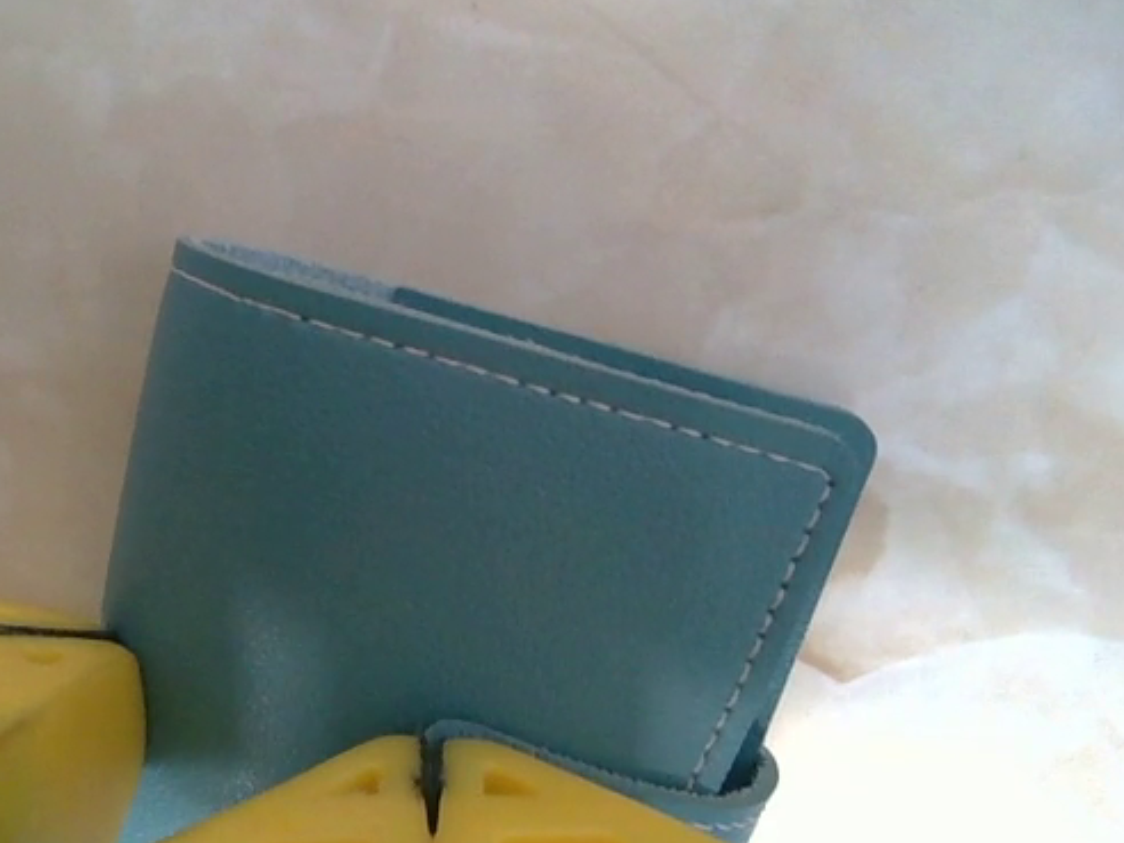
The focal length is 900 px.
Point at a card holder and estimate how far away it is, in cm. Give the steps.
Position in the image: (416, 512)
Edge pixels: (120, 524), (777, 696)
Span in the image = sqrt((777 - 120)^2 + (696 - 524)^2) = 679 px
Actual span: about 7.0 cm
Depth = focal length * actual span / span in the image = 900 * 7.0 / 679 = 9.3 cm
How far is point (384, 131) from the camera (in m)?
0.10
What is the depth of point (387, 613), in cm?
8.8
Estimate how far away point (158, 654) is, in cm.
9.4
